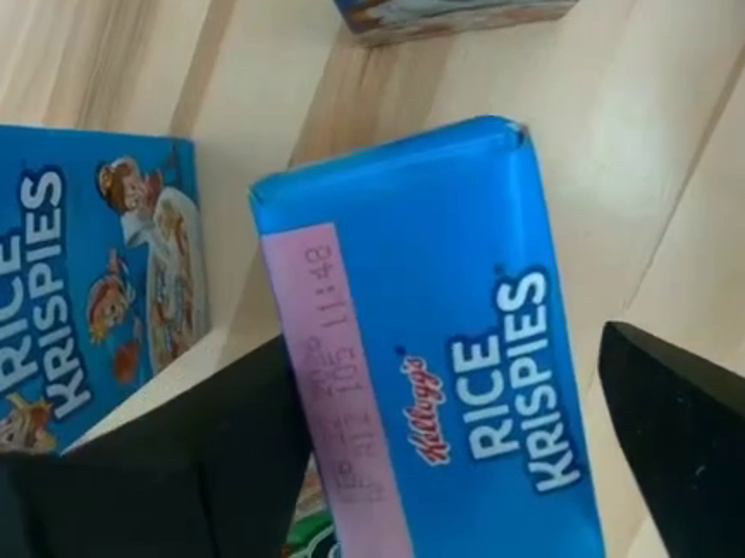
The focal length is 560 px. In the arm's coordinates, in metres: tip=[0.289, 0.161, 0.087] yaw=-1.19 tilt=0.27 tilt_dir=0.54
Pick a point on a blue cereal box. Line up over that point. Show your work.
Blue cereal box: pixel (33, 293)
Going straight down, the gripper lands at: (463, 345)
Offset right in the picture ≈ -0.090 m
Offset up in the picture ≈ 0.009 m
Picture right, in the arm's axes = (cos(yaw), sin(yaw)) = (cos(-1.19), sin(-1.19)) = (0.372, -0.928)
Picture up, in the arm's axes = (-sin(yaw), cos(yaw)) = (0.928, 0.372)
Move = offset right × picture right + offset up × picture up = -0.090 × (0.372, -0.928) + 0.009 × (0.928, 0.372) = (-0.025, 0.087) m
Target = tip + move = (0.289, 0.161) + (-0.025, 0.087) = (0.264, 0.248) m
Length of the move = √((-0.025)² + 0.087²) = 0.091 m
Lined up before moving (within 0.02 m)? 0.091 ≥ 0.02, so no
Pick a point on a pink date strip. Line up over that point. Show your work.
Pink date strip: pixel (305, 259)
Going straight down, the gripper lands at: (463, 345)
Offset right in the picture ≈ -0.025 m
Offset up in the picture ≈ 0.020 m
Picture right, in the arm's axes = (cos(yaw), sin(yaw)) = (cos(-1.19), sin(-1.19)) = (0.372, -0.928)
Picture up, in the arm's axes = (-sin(yaw), cos(yaw)) = (0.928, 0.372)
Move = offset right × picture right + offset up × picture up = -0.025 × (0.372, -0.928) + 0.020 × (0.928, 0.372) = (0.009, 0.031) m
Target = tip + move = (0.289, 0.161) + (0.009, 0.031) = (0.298, 0.192) m
Length of the move = √(0.009² + 0.031²) = 0.032 m
Lined up before moving (within 0.02 m)? 0.032 ≥ 0.02, so no
